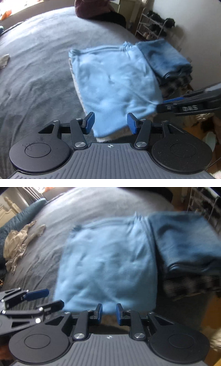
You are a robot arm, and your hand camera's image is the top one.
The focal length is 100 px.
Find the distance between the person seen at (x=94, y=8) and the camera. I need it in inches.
27.3 in.

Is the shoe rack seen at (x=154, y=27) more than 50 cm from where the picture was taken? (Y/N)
Y

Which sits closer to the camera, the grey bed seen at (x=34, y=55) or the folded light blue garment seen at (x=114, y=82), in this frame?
The folded light blue garment is closer.

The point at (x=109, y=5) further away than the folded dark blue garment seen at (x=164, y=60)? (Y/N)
Y

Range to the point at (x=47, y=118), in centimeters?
29.0 cm, roughly.

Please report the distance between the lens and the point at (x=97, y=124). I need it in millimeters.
Its depth is about 187 mm.

